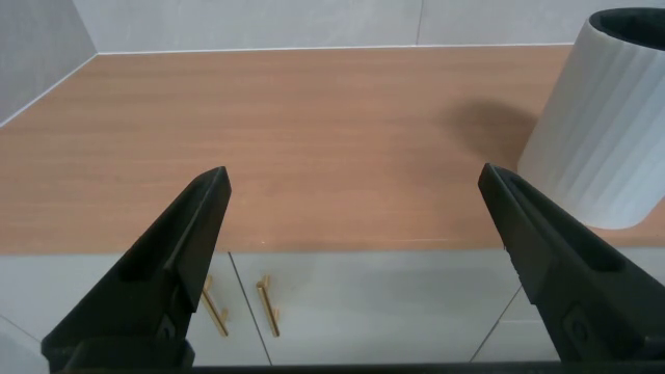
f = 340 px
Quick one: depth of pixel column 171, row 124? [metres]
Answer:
0.57 m
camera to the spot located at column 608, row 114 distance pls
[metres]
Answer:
0.31 m
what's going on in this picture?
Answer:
a black two-fingered gripper is over the edge of a wooden countertop, with a white ridged container on the right and pale cabinets with gold handles below.
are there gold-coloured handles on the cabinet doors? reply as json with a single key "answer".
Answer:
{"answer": "yes"}
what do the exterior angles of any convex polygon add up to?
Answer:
360 degrees
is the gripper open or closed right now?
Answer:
the gripper is open, with its two fingers spread wide apart.
